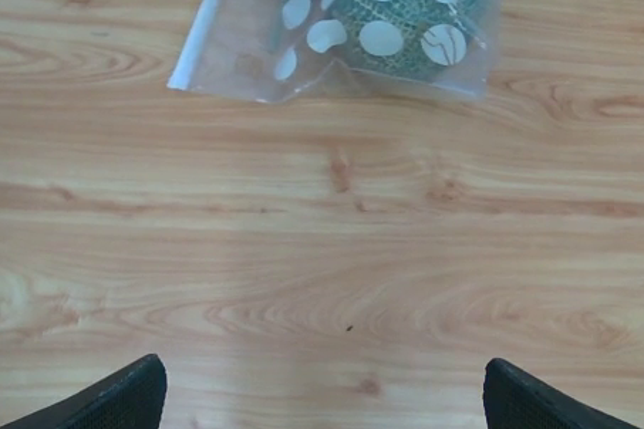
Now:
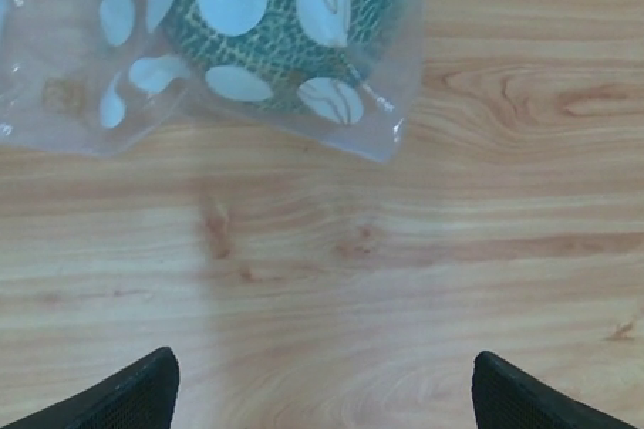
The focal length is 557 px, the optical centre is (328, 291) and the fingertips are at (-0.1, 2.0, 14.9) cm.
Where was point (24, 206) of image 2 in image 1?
[206, 142]
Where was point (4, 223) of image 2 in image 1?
[190, 153]
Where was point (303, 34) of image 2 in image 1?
[428, 1]
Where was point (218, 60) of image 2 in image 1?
[370, 21]
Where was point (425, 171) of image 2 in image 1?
[495, 144]
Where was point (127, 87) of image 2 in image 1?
[301, 46]
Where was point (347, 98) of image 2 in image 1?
[455, 41]
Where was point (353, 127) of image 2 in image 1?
[456, 67]
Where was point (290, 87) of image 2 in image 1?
[417, 36]
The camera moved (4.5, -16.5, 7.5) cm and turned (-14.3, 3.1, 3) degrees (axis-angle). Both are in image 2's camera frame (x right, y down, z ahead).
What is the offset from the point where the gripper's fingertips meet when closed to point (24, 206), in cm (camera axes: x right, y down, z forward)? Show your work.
Same point in image 1: (206, 142)
Lens distortion: small
With the camera's turn undone = (206, 142) rotated by (14.3, -3.1, -3) degrees = (146, -16)
Parallax in y = -16 - 206 = -222 px
Pixels from centre = -16 - 291 = -307 px
Depth = (focal length × move down - pixels from centre × move ahead) / parallax = (557 × (-16.5) - (-307) × 7.5) / (-222) = (-9190.5 - (-2302.5)) / (-222) = -6888 / (-222) = 31.0 cm
Right of the camera ≈ -17.1 cm
Down from the camera ≈ -4.8 cm
Offset = (right, down, depth) - fingertips = (-17.1, -4.8, 31.0) - (-0.1, 2.0, 14.9) = (-17.0, -6.8, 16.1) cm
Between the fingers? no
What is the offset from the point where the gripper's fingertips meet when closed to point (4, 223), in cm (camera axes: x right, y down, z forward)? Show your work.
Same point in image 1: (190, 153)
Lens distortion: small
With the camera's turn undone = (190, 153) rotated by (14.3, -3.1, -3) degrees = (130, -2)
Parallax in y = -2 - 223 = -225 px
Pixels from centre = -2 - 291 = -293 px
Depth = (focal length × move down - pixels from centre × move ahead) / parallax = (557 × (-16.5) - (-293) × 7.5) / (-225) = (-9190.5 - (-2197.5)) / (-225) = -6993 / (-225) = 31.1 cm
Right of the camera ≈ -18.3 cm
Down from the camera ≈ -3.8 cm
Offset = (right, down, depth) - fingertips = (-18.3, -3.8, 31.1) - (-0.1, 2.0, 14.9) = (-18.2, -5.8, 16.2) cm
Between the fingers? no
